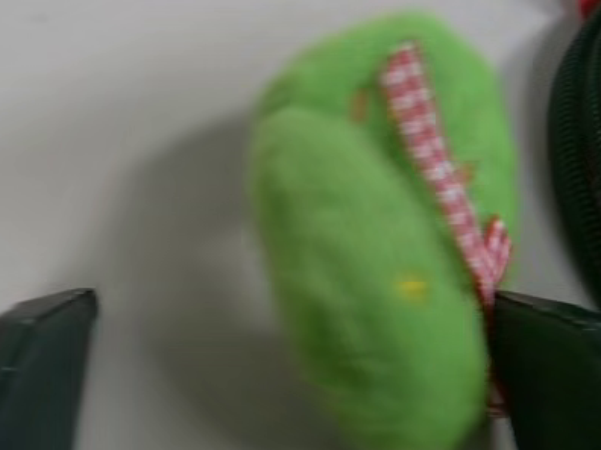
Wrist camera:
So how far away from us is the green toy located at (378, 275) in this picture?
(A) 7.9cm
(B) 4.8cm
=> (A)
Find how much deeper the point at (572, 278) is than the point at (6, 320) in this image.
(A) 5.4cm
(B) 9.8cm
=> (A)
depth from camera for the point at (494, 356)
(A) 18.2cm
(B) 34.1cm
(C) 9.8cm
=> (C)
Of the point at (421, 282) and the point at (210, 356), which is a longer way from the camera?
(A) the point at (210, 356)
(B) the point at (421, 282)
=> (A)
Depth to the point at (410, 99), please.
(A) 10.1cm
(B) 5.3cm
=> (A)
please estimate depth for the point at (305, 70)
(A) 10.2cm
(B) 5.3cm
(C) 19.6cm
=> (A)
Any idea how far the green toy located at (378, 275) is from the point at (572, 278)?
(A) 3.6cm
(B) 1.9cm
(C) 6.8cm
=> (C)
